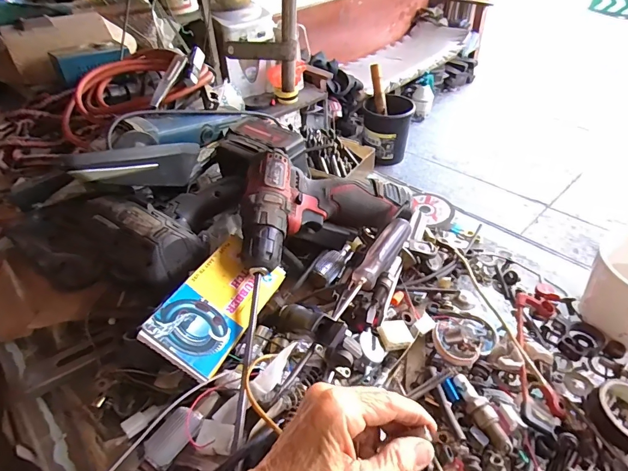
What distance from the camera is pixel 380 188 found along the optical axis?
465mm

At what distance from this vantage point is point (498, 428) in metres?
0.329

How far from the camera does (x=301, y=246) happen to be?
49.4cm

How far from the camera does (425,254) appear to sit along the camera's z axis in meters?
0.452

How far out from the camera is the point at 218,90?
736 millimetres

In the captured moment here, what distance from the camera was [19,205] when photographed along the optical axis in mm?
602

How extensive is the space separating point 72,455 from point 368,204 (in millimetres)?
372

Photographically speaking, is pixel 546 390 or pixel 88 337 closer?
pixel 546 390

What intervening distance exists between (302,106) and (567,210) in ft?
4.945

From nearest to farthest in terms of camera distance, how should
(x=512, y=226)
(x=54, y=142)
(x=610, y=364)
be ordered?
(x=610, y=364) → (x=54, y=142) → (x=512, y=226)

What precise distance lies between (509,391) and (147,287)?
36.1cm

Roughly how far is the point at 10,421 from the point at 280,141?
1.855ft

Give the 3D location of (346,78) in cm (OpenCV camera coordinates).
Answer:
(18.7, -92.3, 231.8)

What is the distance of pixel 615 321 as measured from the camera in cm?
38.4

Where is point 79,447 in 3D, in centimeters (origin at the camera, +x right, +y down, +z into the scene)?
(-20.7, 18.7, 34.7)

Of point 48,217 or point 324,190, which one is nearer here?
point 324,190

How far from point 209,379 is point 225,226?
0.589 ft

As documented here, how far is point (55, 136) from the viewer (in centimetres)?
74.6

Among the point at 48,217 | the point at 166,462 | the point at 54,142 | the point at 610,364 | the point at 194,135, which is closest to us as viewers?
the point at 166,462

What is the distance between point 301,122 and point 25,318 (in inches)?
74.65

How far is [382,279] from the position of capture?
419 millimetres

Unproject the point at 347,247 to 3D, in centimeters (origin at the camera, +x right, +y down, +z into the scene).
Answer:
(4.1, 1.4, 48.8)

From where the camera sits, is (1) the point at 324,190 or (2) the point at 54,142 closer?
(1) the point at 324,190
